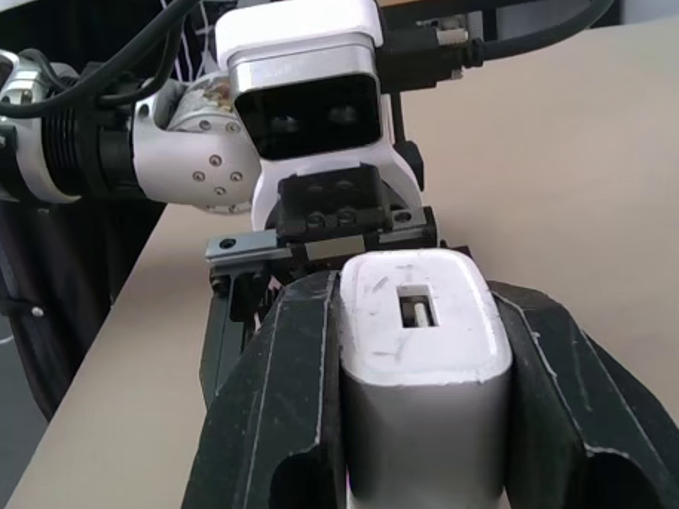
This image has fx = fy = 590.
shallower of pixel 236,238 and pixel 54,104 = Pixel 236,238
dist pixel 174,175 to pixel 54,104 = 6.5 centimetres
pixel 346,319 depth (from camera) = 8.2 centimetres
more distant: pixel 219,128 or pixel 492,334 = Pixel 219,128
pixel 174,175 camera distance = 27.8 centimetres
